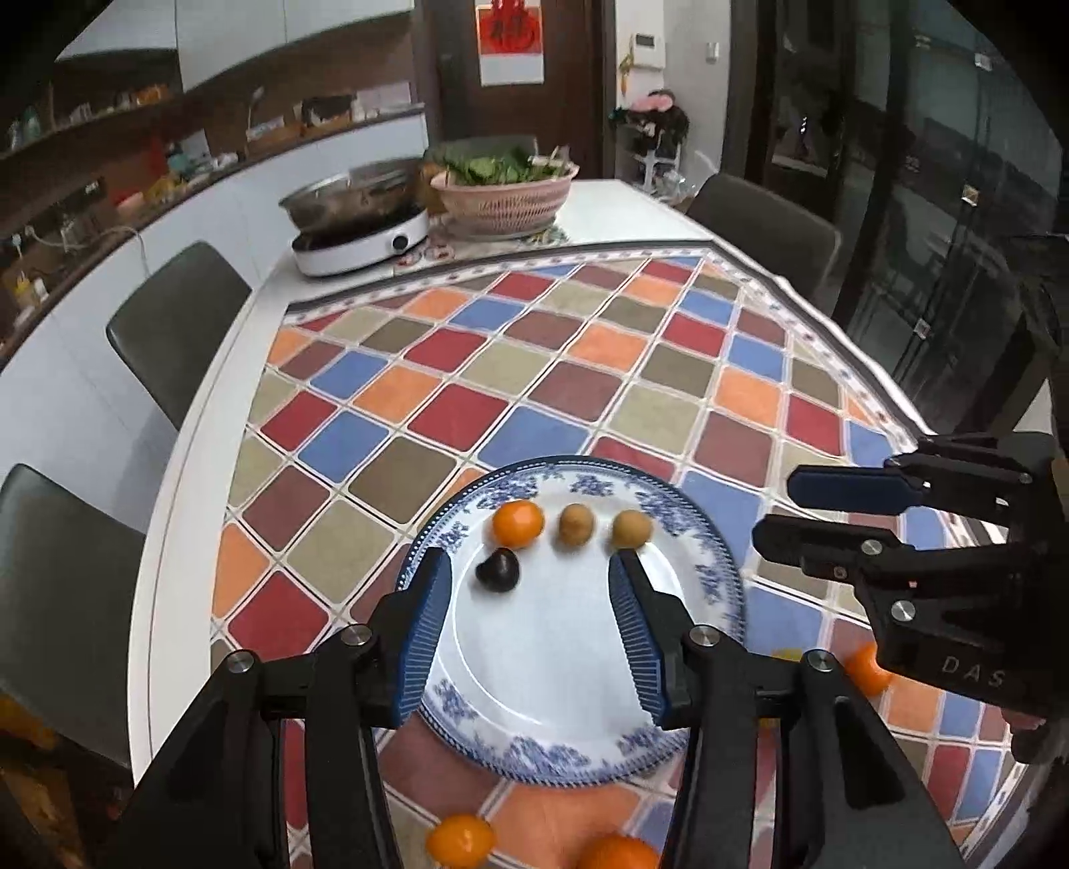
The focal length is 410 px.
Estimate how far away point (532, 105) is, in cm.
158.0
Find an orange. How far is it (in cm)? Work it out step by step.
Position in the image: (518, 520)
Opposite edges: (492, 529), (544, 519)
Apparent size = sqrt((544 - 492)**2 + (529 - 519)**2) = 53 px
Real size ~ 3.3 cm
Depth = focal length * real size / apparent size = 410 * 3.3 / 53 = 25.5 cm
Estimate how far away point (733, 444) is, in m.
0.319
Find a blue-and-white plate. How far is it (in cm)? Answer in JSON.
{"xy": [528, 686], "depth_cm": 20.9}
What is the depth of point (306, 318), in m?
0.494
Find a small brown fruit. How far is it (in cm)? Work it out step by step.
Position in the image: (576, 517)
Opposite edges: (576, 503), (576, 546)
Apparent size = 546 - 503 = 43 px
Real size ~ 2.7 cm
Depth = focal length * real size / apparent size = 410 * 2.7 / 43 = 25.7 cm
